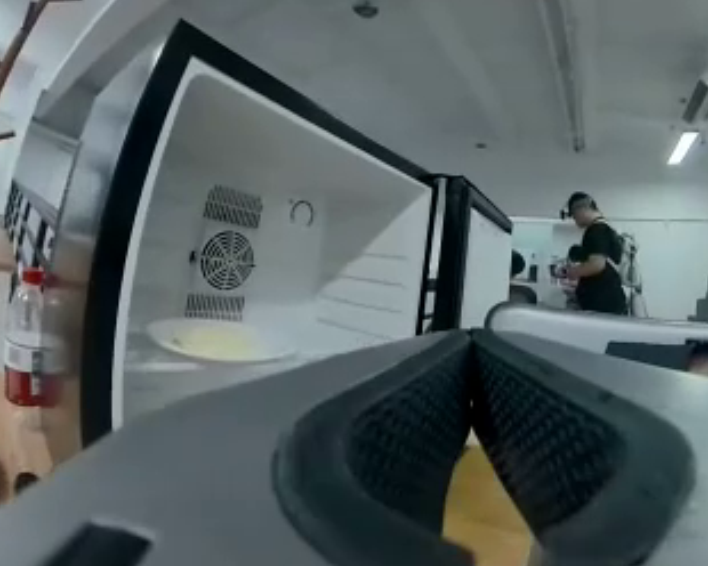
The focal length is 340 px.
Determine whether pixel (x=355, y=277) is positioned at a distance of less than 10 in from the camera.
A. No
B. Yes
A.
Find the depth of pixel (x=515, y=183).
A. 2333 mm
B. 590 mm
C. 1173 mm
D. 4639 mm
D.
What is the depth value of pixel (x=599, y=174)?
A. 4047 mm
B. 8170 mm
A.
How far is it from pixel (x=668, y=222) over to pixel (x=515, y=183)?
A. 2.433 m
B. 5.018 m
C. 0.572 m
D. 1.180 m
A.
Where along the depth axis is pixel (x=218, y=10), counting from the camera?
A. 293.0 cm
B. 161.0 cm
A.
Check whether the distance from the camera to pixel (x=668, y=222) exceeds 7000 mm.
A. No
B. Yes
A.
